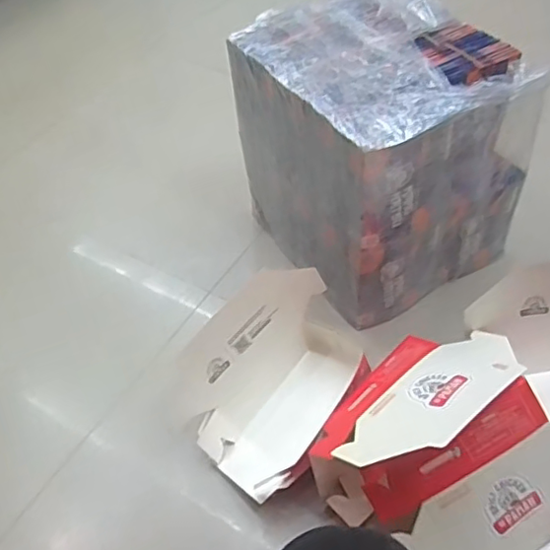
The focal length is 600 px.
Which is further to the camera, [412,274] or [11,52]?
[11,52]

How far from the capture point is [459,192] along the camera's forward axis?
2.857 feet

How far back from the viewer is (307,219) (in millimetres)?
941

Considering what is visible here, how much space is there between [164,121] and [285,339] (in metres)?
1.117

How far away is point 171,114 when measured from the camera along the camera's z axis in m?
1.847

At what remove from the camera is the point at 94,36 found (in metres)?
2.050

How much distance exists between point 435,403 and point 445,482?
9.7 centimetres

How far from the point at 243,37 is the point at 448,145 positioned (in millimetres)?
366

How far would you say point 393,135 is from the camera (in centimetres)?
72.4

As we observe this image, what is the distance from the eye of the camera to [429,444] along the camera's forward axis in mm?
625

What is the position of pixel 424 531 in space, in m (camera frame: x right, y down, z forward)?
(0.175, 0.300, 0.704)

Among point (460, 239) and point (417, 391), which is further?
point (460, 239)

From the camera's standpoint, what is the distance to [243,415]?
0.927 m

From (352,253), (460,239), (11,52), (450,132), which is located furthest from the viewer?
(11,52)

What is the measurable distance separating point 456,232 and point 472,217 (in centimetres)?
3.3

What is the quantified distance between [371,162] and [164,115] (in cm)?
126.5

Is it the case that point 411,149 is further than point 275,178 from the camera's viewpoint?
No

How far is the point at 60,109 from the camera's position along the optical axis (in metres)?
1.853

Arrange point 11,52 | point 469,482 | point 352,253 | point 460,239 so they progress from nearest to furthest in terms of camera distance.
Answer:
point 469,482, point 352,253, point 460,239, point 11,52

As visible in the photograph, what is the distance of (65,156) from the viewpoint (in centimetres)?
170.5

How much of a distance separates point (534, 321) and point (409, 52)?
41.7 cm

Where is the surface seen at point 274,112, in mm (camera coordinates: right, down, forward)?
(-1, -240, 878)

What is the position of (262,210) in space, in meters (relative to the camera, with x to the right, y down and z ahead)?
(-0.023, -0.120, 1.103)
